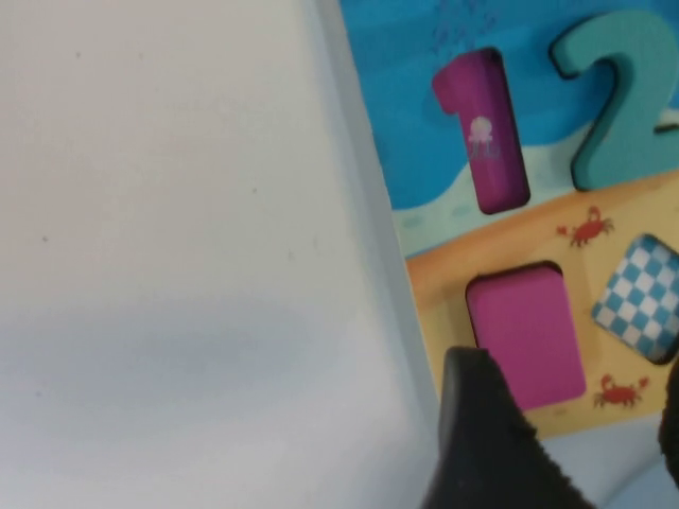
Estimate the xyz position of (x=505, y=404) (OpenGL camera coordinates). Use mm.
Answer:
(23, -20, -89)

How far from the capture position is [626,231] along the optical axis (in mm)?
155

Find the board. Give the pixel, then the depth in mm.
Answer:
(424, 106), 152 mm

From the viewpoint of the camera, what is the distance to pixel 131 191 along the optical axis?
0.162m

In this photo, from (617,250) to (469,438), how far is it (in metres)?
0.095

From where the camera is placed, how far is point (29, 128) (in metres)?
0.161

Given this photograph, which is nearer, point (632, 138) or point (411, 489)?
point (632, 138)

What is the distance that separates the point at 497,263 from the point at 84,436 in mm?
117

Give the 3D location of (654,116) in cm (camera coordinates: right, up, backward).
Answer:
(6.9, 3.2, -14.5)

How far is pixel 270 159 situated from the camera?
0.160m

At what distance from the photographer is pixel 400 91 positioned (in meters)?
0.151

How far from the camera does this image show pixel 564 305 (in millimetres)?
152

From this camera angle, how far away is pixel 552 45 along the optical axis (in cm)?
14.8

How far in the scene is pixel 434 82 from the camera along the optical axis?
0.151 metres

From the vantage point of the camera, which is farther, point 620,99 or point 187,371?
point 187,371

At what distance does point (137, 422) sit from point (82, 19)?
10.2cm

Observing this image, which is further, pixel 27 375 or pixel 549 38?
pixel 27 375

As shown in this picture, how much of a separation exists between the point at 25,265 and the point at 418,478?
11.6 centimetres
